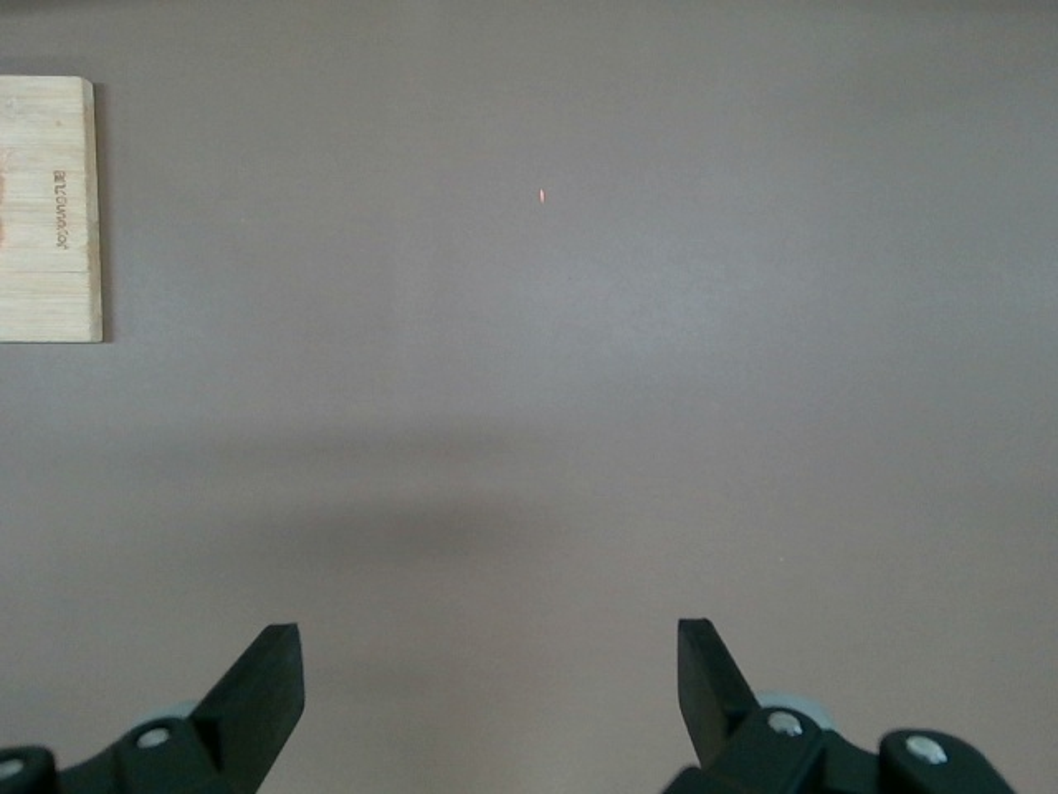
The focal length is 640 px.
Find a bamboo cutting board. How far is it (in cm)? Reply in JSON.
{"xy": [50, 205], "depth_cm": 58.5}
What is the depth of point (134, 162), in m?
0.597
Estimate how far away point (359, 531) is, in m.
0.617
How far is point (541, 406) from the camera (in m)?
0.608
